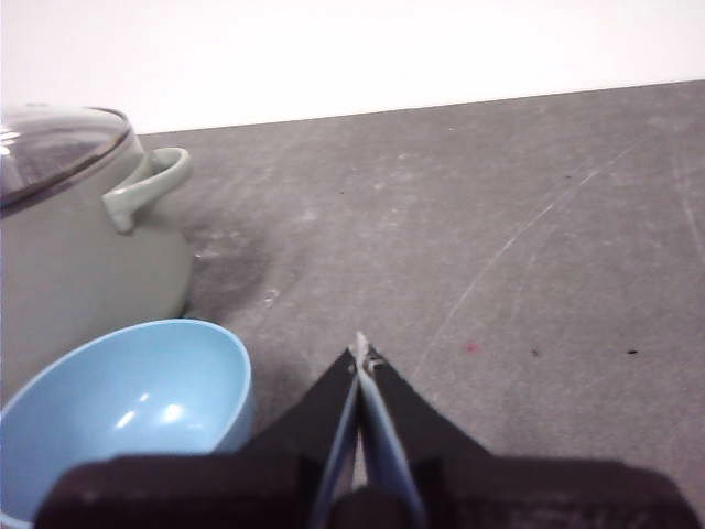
Operator: How far must the end effector move forward until its tips are level with the blue bowl at (127, 398)?
Robot: 4.6 inches
Operator: To center the gripper's aim on the blue bowl at (127, 398), which vertical direction in the camera picture?
Robot: down
Operator: How far ahead of your fingertips is the steamer at (77, 244), counting only the way the gripper faces?
Robot: 5.4 inches
